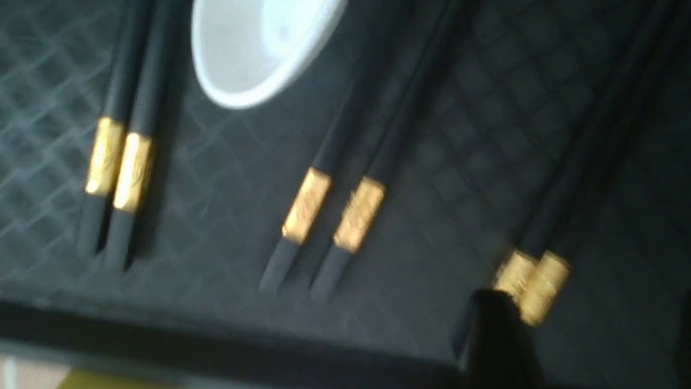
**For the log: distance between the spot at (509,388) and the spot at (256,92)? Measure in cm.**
7.4 cm

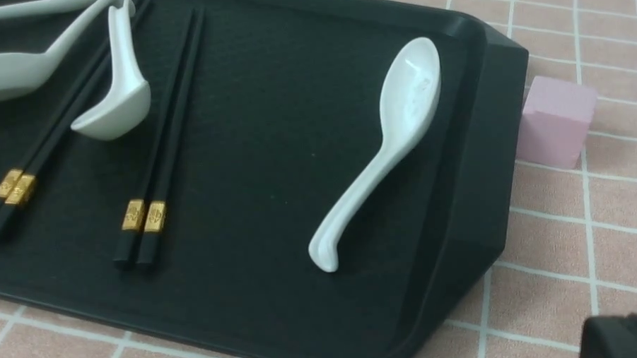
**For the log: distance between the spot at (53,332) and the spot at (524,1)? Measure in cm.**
41.6 cm

